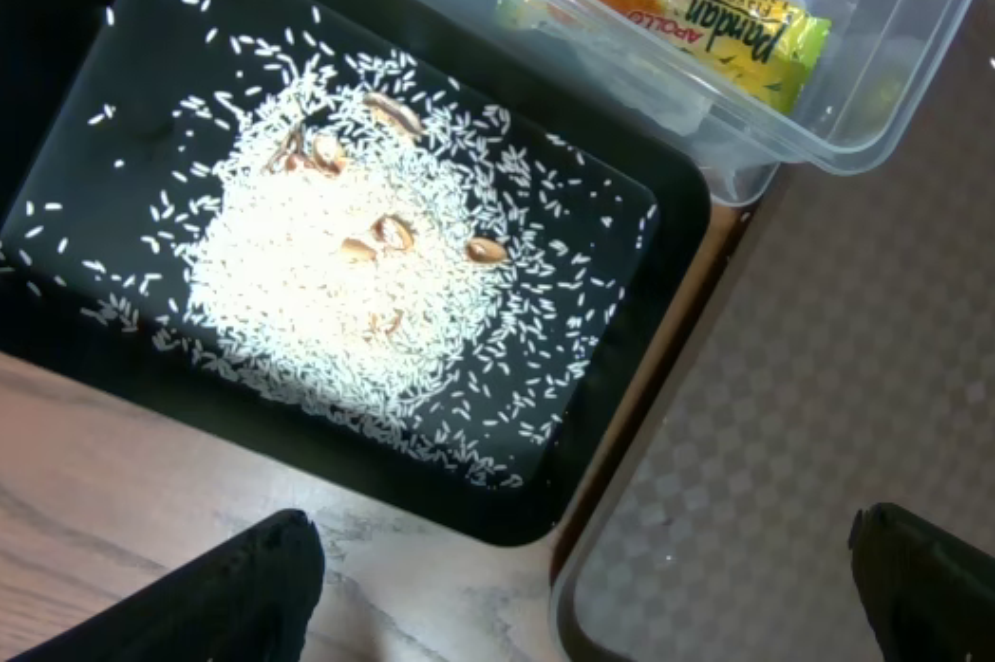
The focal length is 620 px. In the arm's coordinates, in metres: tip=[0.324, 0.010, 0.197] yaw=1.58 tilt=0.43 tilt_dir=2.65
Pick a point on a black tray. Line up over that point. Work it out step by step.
Black tray: pixel (38, 329)
Spot straight below the gripper: (485, 358)
Offset right in the image ≈ -0.184 m
Offset up in the image ≈ 0.016 m
Image right, in the arm's axes = (cos(yaw), sin(yaw)) = (cos(1.58), sin(1.58)) = (-0.009, 1.000)
Image up, in the arm's axes = (-sin(yaw), cos(yaw)) = (-1.000, -0.009)
Move = offset right × image right + offset up × image up = -0.184 × (-0.009, 1.000) + 0.016 × (-1.000, -0.009) = (-0.014, -0.184) m
New position = tip + move = (0.324, 0.010) + (-0.014, -0.184) = (0.310, -0.174) m
Length of the move = √((-0.014)² + (-0.184)²) = 0.185 m
Lined up already (within 0.02 m)? 0.185 ≥ 0.02, so no
